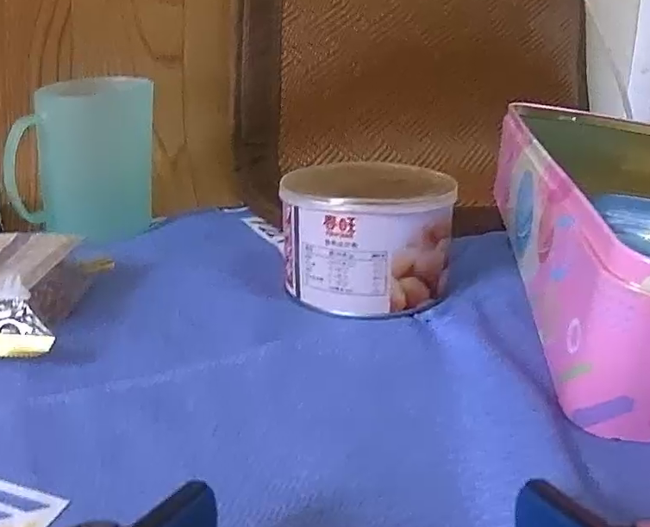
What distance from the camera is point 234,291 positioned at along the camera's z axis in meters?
0.31

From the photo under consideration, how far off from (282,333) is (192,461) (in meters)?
0.09

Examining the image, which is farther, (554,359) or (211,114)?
(211,114)

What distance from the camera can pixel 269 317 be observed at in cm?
28.8

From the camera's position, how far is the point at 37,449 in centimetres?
19.8

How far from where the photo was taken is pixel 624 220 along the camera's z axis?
322 mm

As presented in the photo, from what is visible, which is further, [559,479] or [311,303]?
[311,303]

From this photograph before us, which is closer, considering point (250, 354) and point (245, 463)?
point (245, 463)

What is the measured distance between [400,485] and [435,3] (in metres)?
0.44

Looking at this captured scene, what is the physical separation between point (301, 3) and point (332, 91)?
0.08 metres

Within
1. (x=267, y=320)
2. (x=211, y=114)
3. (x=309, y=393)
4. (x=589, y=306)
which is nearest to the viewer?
(x=589, y=306)

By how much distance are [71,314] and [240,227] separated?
14.2 centimetres

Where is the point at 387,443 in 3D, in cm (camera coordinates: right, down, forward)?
(2.0, 5.9, 20.5)

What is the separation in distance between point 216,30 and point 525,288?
31.9cm

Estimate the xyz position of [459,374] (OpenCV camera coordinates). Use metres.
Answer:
(0.052, 0.043, 0.243)

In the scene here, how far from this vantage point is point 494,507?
176 mm

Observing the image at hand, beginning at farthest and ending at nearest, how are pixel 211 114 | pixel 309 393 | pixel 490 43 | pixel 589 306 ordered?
pixel 490 43 → pixel 211 114 → pixel 309 393 → pixel 589 306

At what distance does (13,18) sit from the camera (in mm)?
415

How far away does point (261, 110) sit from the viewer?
0.49 meters

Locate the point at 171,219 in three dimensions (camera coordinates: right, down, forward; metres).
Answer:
(-0.105, -0.032, 0.432)

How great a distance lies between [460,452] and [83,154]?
0.29 meters

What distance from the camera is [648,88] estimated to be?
2.135 feet

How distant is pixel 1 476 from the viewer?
0.602ft
